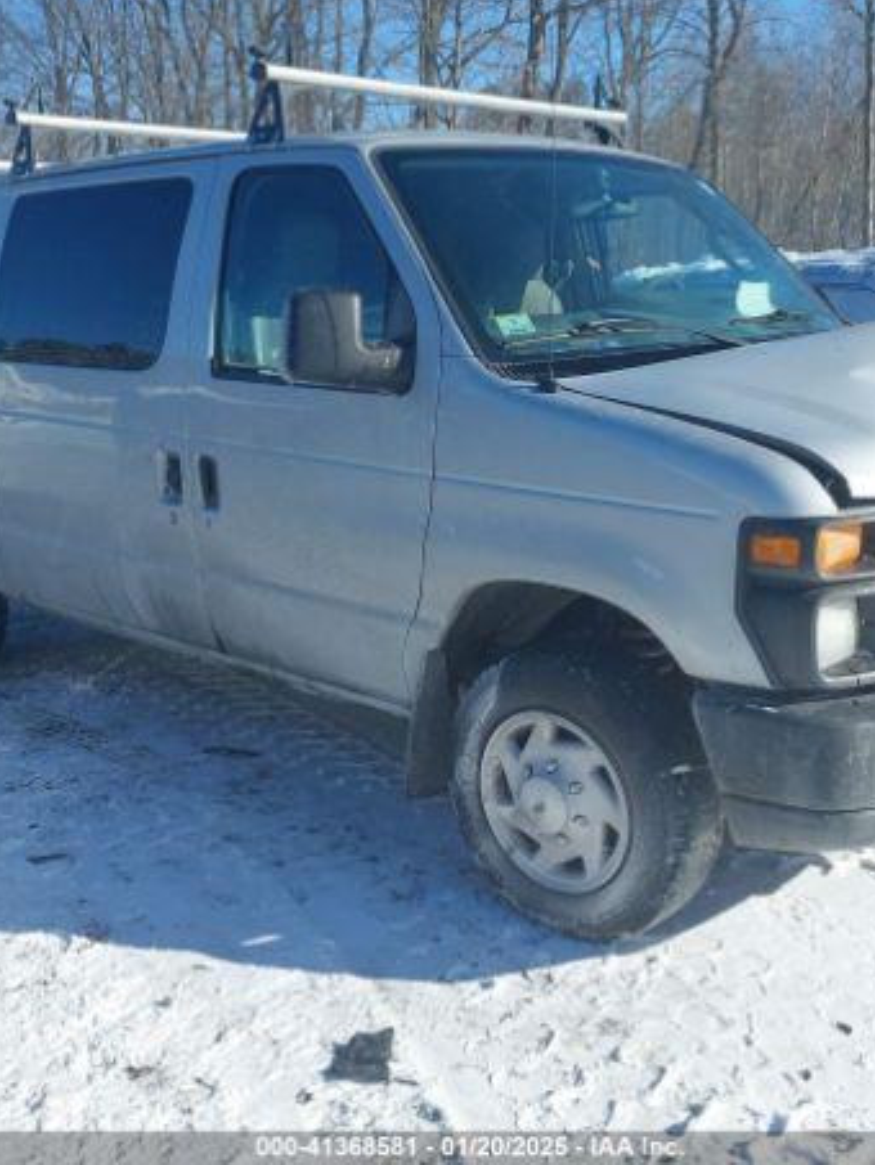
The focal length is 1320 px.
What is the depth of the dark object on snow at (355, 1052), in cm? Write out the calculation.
Edges: (331, 1056), (393, 1056)
Physical span ≈ 14.9 cm
Span in pixels = 393 - 331 = 62 px
Distance from the camera = focal length * physical span / span in pixels = 1320 * 14.9 / 62 = 317.2 cm
